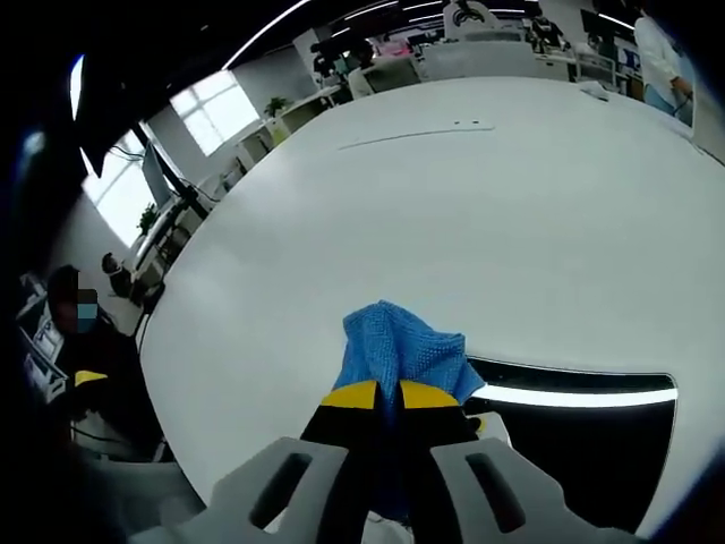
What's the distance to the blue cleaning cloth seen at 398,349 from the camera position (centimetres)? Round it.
12 cm

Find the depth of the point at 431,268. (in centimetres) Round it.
18 cm

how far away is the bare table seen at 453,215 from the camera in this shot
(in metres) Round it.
0.21 m

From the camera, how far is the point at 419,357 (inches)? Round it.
4 in

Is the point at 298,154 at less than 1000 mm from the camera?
Yes

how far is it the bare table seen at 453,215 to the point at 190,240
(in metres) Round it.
0.71 m

